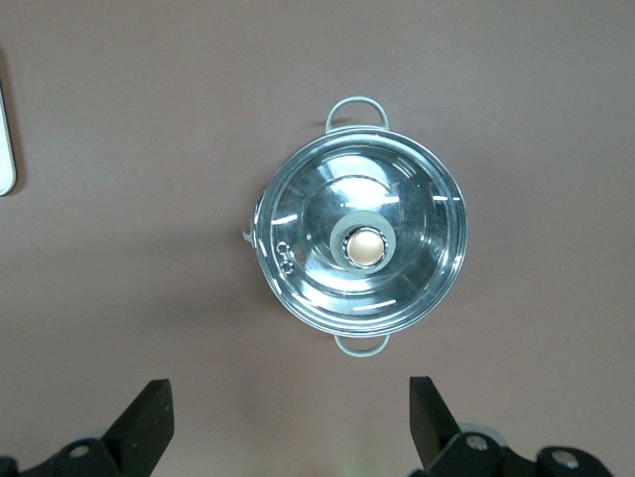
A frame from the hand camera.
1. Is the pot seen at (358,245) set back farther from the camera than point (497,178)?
no
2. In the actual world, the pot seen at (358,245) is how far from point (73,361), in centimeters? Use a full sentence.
The pot seen at (358,245) and point (73,361) are 52 centimeters apart.
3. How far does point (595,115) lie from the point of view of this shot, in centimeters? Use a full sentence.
Along the camera's viewing axis, point (595,115) is 55 centimeters out.
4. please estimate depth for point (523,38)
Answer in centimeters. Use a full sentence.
From the viewpoint of this photo, point (523,38) is 53 centimeters away.
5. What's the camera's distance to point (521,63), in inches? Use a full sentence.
From the lens, point (521,63) is about 21 inches away.
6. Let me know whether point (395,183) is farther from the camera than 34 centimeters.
yes
